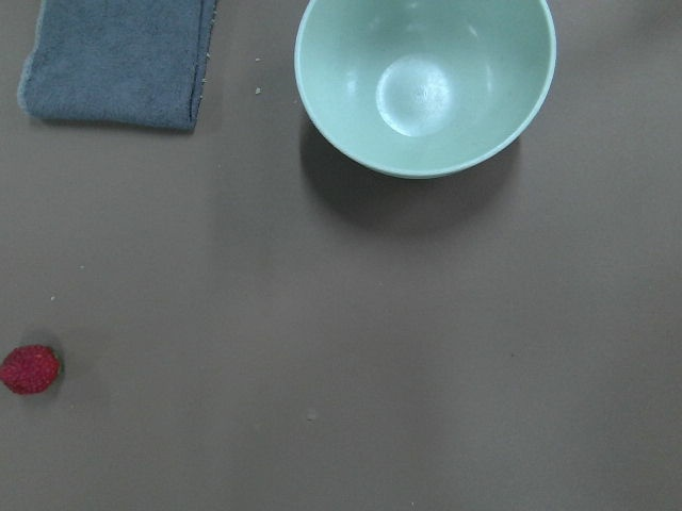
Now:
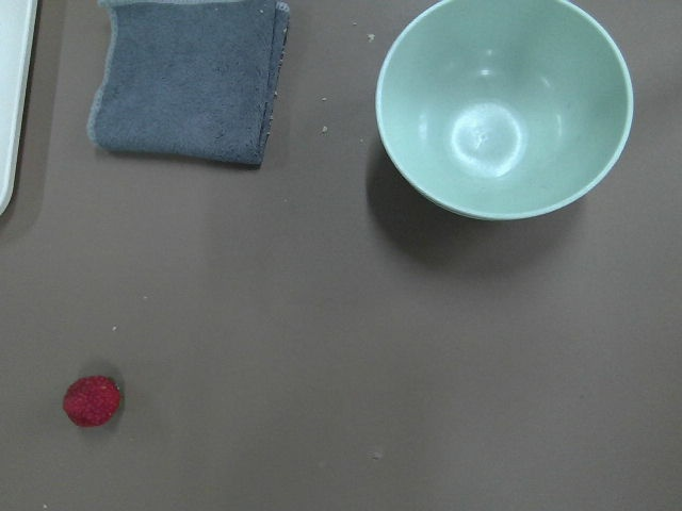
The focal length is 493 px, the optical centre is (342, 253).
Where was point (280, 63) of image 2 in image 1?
[212, 23]
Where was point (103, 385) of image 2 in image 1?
[39, 354]
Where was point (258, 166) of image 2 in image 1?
[191, 131]
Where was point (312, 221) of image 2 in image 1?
[246, 186]
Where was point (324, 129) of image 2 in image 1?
[257, 90]
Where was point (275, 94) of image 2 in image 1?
[207, 55]
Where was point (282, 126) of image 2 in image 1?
[215, 88]
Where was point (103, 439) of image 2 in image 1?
[45, 406]
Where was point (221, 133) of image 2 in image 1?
[151, 97]
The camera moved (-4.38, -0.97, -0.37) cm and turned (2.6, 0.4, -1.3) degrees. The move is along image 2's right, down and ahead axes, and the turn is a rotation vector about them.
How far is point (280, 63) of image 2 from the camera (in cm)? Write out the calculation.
Match in image 1: (212, 23)
Lens distortion: small
With the camera's turn undone = (212, 23) rotated by (-2.6, -0.4, 1.3) degrees = (216, 46)
Disparity in x = 216 − 280 = -64 px
Pixels from centre = 216 − 342 = -126 px
Depth = (focal length × move right − pixels from centre × move ahead) ÷ disparity = (493 × (-4.38) − (-126) × (-0.37)) ÷ (-64) = (-2159.34 − 46.62) ÷ (-64) = -2205.96 ÷ (-64) = 34.5 cm
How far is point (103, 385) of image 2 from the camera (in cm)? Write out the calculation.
Match in image 1: (39, 354)
Lens distortion: small
With the camera's turn undone = (39, 354) rotated by (-2.6, -0.4, 1.3) degrees = (29, 371)
Disparity in x = 29 − 103 = -74 px
Pixels from centre = 29 − 342 = -313 px
Depth = (focal length × move right − pixels from centre × move ahead) ÷ disparity = (493 × (-4.38) − (-313) × (-0.37)) ÷ (-74) = (-2159.34 − 115.81) ÷ (-74) = -2275.15 ÷ (-74) = 30.7 cm
